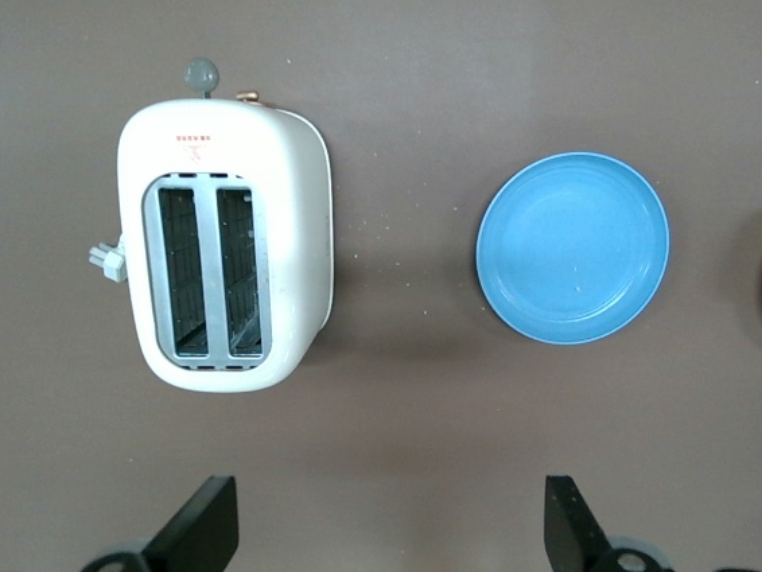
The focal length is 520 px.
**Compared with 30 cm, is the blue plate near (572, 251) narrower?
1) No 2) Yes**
2)

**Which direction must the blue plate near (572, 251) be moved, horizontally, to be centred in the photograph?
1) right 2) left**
2)

